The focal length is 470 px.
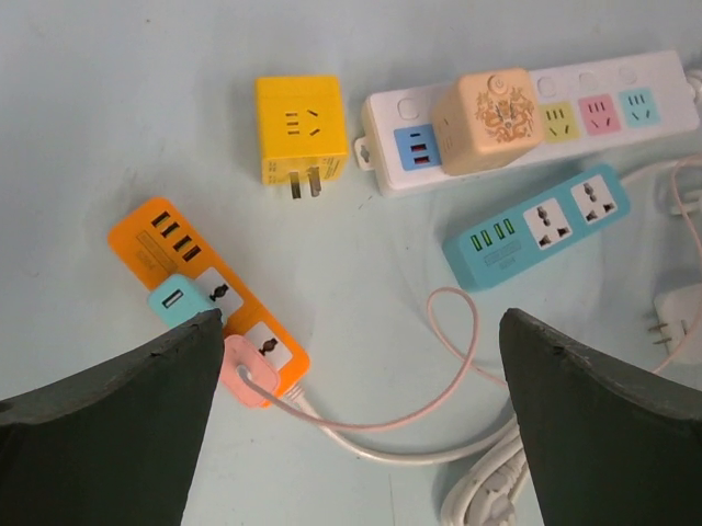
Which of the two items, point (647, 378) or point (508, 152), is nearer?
point (647, 378)

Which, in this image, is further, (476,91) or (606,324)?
(606,324)

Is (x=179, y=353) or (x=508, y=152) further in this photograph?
(x=508, y=152)

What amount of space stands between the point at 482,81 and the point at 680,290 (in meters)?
0.265

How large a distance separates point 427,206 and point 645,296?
0.216m

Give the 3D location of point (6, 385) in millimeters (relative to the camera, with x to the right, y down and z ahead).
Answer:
(-231, 82, 320)

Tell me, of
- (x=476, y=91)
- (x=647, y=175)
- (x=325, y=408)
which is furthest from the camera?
(x=647, y=175)

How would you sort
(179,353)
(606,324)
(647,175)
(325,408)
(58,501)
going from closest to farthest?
(58,501)
(179,353)
(325,408)
(606,324)
(647,175)

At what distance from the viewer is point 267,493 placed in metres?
0.338

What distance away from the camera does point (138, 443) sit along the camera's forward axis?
0.095 m

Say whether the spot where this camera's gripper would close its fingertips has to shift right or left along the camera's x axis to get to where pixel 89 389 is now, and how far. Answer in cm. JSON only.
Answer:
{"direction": "left", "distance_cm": 5.0}

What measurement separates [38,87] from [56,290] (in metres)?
0.151

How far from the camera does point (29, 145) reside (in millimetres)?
343

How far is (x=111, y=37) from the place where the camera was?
363mm

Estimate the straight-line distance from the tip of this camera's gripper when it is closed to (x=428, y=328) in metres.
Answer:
0.235

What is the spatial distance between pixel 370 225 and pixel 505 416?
0.618 ft

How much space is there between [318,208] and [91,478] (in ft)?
0.998

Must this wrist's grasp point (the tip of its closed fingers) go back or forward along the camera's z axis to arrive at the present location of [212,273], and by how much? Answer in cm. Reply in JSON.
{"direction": "forward", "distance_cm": 17.2}

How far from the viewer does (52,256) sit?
0.335 metres

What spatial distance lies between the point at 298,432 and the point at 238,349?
105 millimetres

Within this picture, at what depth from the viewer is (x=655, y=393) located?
78mm

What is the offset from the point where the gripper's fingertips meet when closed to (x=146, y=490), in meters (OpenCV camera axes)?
(-0.045, 0.028, -0.052)

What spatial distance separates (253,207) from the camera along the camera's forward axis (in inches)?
14.32

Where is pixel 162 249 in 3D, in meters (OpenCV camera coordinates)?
(-0.125, -0.009, 0.318)

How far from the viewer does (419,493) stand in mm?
355

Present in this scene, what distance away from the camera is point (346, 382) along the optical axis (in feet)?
1.172

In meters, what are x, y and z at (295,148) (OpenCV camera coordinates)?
(-0.037, -0.076, 0.315)
